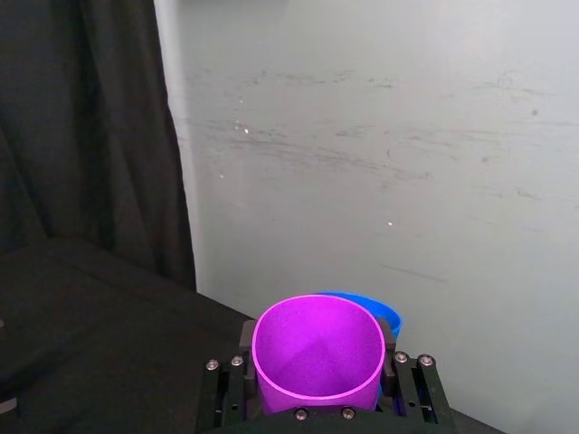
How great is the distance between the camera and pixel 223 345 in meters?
0.443

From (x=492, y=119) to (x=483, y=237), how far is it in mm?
183

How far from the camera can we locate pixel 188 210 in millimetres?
912

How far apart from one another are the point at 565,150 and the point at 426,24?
0.254m

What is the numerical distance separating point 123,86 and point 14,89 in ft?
0.601

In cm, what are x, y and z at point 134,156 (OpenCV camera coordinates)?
(-34.1, -13.4, 78.4)

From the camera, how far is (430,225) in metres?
0.604

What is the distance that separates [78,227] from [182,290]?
36.1cm

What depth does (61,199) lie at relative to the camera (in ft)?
2.334

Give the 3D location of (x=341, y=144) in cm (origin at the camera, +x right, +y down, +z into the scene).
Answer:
(9.5, -13.2, 64.0)

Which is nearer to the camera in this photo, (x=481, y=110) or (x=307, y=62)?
(x=481, y=110)

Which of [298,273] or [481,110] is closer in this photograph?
[481,110]

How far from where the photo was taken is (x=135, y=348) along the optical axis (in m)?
0.441

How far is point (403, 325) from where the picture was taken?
2.332 feet

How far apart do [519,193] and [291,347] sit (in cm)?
49.2

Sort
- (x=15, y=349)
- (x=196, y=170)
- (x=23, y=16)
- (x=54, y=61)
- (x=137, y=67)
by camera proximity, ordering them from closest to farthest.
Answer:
(x=15, y=349), (x=23, y=16), (x=54, y=61), (x=137, y=67), (x=196, y=170)

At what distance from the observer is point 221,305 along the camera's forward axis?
51.4 centimetres

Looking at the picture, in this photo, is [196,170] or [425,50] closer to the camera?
[425,50]

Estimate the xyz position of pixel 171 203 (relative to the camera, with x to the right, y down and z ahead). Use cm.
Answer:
(-28.0, -3.3, 85.1)

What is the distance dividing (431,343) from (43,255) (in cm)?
75.4

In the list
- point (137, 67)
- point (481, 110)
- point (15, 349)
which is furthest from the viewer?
point (137, 67)

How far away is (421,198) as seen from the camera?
596mm

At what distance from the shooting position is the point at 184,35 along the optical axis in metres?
0.745
